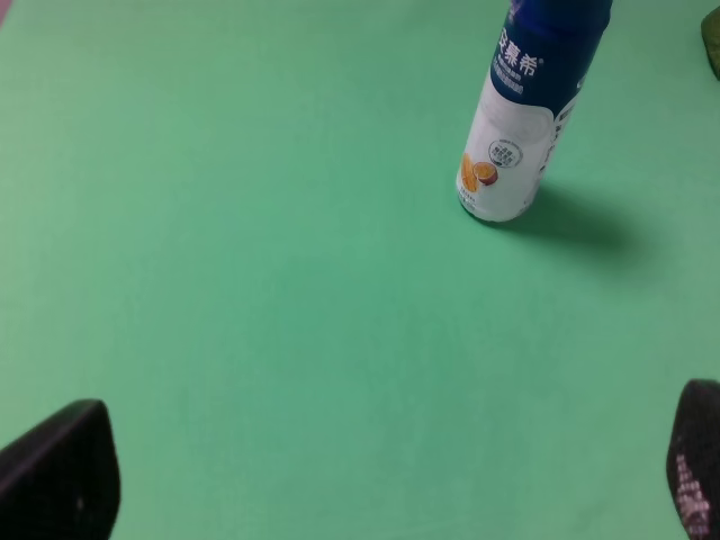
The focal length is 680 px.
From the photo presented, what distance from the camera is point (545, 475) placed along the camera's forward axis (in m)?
0.354

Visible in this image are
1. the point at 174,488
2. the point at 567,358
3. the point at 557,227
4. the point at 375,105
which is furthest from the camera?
the point at 375,105

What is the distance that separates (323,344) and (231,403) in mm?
59

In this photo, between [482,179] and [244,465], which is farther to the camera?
[482,179]

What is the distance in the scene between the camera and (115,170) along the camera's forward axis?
16.99 inches

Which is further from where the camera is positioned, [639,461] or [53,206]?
[53,206]

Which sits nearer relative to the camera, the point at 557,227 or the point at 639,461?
the point at 639,461

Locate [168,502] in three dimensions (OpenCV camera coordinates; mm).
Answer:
(-92, 113, 332)

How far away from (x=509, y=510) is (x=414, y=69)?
311 mm

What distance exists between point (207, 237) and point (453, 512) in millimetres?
208

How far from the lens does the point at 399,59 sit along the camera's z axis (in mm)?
506

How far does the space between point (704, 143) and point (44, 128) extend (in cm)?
44.7

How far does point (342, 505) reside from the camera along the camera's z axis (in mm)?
338

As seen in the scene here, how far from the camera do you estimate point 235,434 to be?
352mm

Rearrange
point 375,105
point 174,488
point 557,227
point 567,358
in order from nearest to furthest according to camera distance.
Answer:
point 174,488 → point 567,358 → point 557,227 → point 375,105

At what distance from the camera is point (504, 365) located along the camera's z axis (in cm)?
38.4

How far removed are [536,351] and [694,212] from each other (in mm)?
159

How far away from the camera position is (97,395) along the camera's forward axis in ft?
1.169

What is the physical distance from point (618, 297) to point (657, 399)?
65 millimetres

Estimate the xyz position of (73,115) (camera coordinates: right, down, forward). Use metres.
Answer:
(-0.186, -0.099, 0.451)

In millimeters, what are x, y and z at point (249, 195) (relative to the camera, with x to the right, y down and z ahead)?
(-69, -45, 431)

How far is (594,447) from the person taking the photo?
0.364 metres

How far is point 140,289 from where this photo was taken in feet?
1.280
